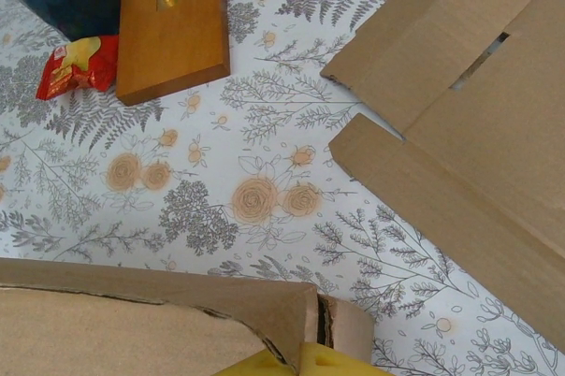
* **the small red packet at (85, 63) offset left or right (m):** 0.211 to the left
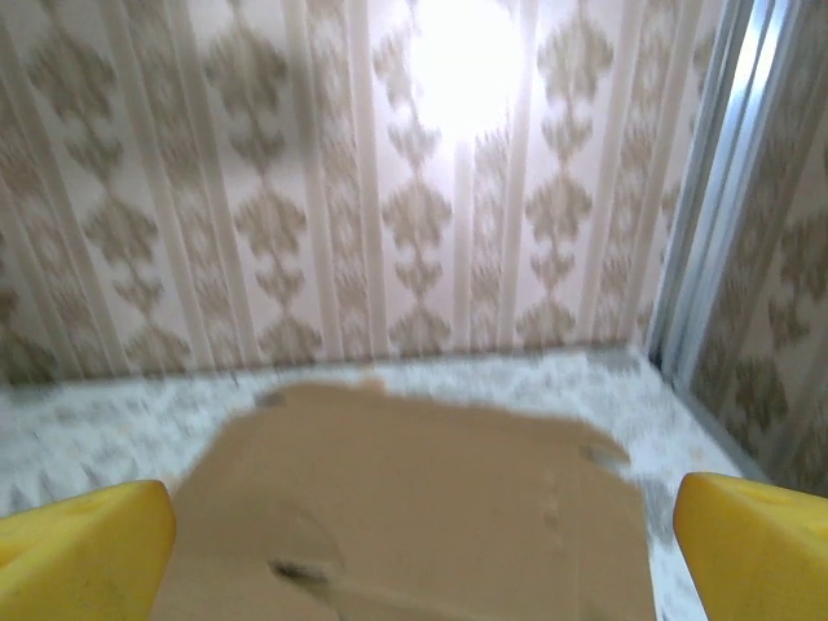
* **the cardboard at (338, 503) offset left or right (m):** 0.059 to the left
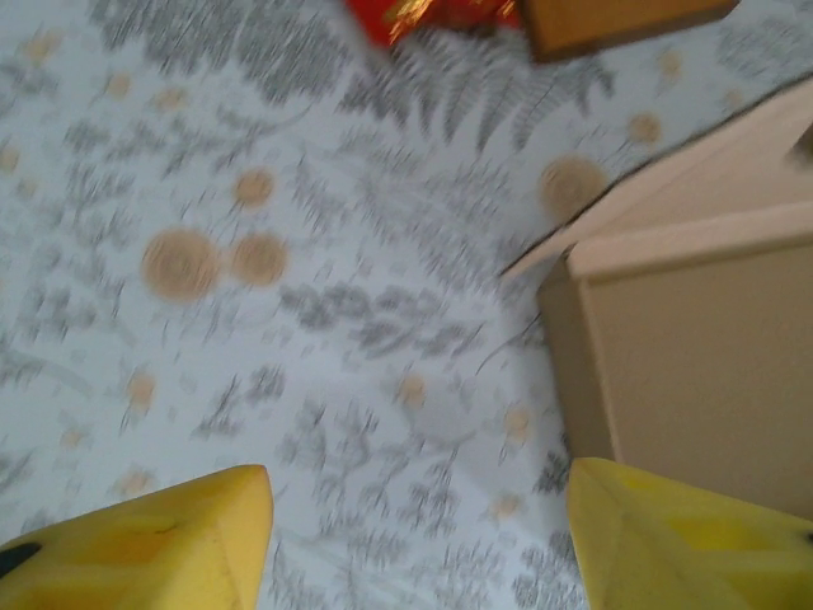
* **the box at (676, 298) offset left or right (m):** 0.144 to the right
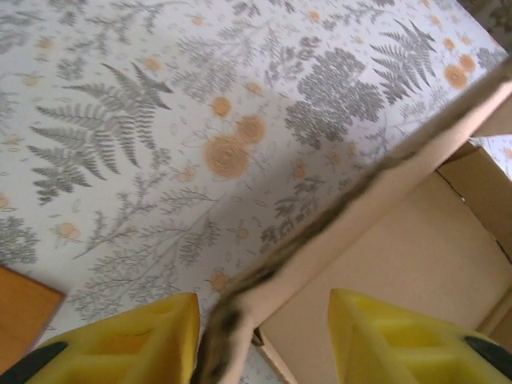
* **the box at (420, 240) offset left or right (m):** 0.167 to the right
